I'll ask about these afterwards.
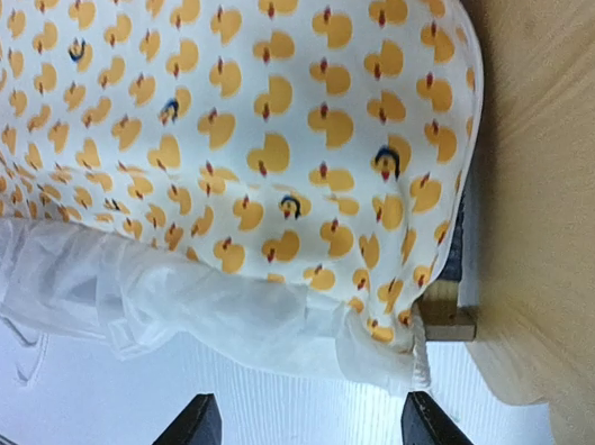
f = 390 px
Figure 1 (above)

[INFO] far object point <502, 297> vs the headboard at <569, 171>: point <502, 297>
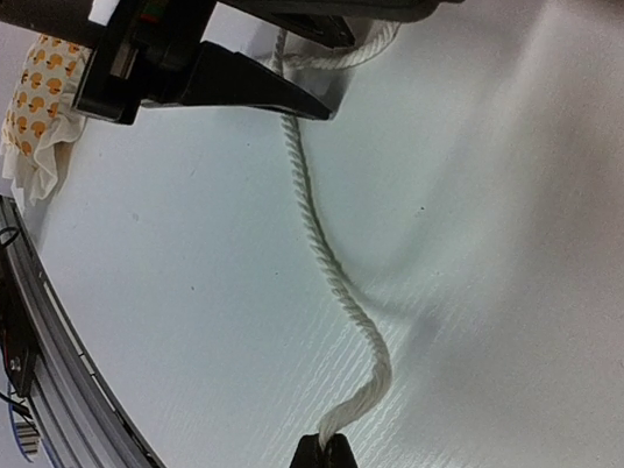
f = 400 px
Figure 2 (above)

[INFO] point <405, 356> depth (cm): 14.0
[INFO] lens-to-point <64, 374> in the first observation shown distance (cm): 37.6
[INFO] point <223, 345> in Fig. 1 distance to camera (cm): 16.7
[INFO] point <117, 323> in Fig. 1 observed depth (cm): 22.4
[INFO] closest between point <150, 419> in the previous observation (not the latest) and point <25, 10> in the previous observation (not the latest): point <25, 10> in the previous observation (not the latest)
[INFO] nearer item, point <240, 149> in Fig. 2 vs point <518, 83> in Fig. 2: point <518, 83> in Fig. 2
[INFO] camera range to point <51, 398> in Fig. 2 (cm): 26.3
